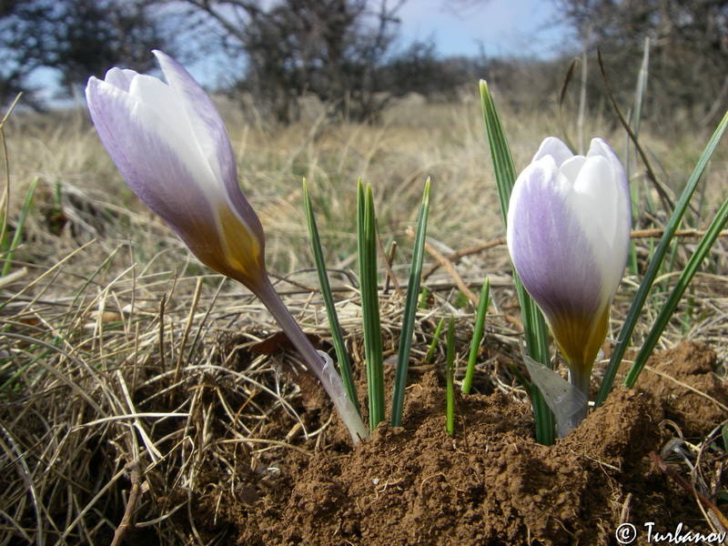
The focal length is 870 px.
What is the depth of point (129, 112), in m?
0.142
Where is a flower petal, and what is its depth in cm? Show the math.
Position in the image: (556, 257)
Opposite edges: (530, 165), (589, 365)
Size in the image = sqrt((589 - 530)^2 + (365 - 165)^2) = 209 px
True size ≈ 3.5 cm
Distance from the camera = focal length * true size / size in the image = 870 * 3.5 / 209 = 14.6 cm
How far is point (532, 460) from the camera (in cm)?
15.6
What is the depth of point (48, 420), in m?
0.207
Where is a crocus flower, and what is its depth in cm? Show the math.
Position in the image: (195, 187)
Opposite edges: (116, 70), (364, 436)
Size in the image = sqrt((364 - 116)^2 + (436 - 70)^2) = 442 px
True size ≈ 7.5 cm
Distance from the camera = focal length * true size / size in the image = 870 * 7.5 / 442 = 14.8 cm
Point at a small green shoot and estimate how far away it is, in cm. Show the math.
Position in the image: (524, 298)
Opposite edges: (483, 80), (551, 443)
Size in the image = sqrt((551 - 483)^2 + (443 - 80)^2) = 369 px
True size ≈ 7.2 cm
Distance from the camera = focal length * true size / size in the image = 870 * 7.2 / 369 = 17.0 cm
